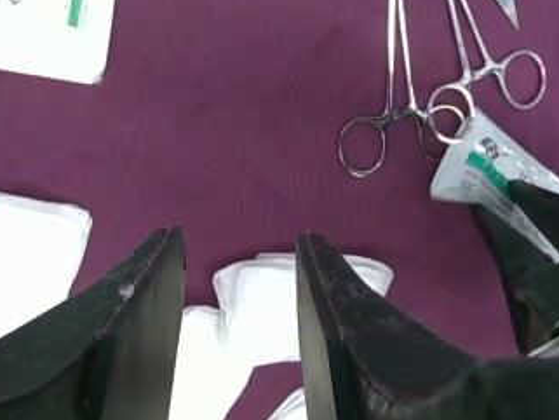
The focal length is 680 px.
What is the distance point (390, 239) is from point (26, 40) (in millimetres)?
188

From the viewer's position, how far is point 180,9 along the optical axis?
0.926 ft

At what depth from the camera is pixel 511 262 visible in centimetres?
27.3

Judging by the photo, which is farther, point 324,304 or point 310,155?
point 310,155

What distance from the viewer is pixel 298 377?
0.347 metres

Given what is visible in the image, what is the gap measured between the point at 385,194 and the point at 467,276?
6.4 cm

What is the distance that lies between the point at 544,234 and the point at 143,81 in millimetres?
185

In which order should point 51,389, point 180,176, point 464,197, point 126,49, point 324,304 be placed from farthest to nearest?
point 464,197
point 180,176
point 126,49
point 324,304
point 51,389

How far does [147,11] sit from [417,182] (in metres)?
0.148

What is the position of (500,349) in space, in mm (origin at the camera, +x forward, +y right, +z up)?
(366, 116, -73)

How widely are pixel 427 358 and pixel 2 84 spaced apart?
24.6 centimetres

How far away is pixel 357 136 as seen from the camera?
12.43 inches

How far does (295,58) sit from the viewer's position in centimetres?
29.9

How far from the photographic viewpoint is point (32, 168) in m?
0.288

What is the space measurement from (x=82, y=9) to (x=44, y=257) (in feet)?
0.351

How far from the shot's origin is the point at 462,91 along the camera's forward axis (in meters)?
0.316

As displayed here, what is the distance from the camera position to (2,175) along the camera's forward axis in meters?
0.286

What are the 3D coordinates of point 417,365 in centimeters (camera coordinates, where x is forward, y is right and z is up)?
(7.6, 1.5, -1.7)

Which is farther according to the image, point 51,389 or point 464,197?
point 464,197

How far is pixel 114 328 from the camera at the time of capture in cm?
9.1

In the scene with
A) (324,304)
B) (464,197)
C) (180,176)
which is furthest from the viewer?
(464,197)

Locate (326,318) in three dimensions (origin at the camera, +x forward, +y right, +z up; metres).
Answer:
(0.094, 0.006, -0.015)

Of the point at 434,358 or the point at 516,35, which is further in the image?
the point at 516,35
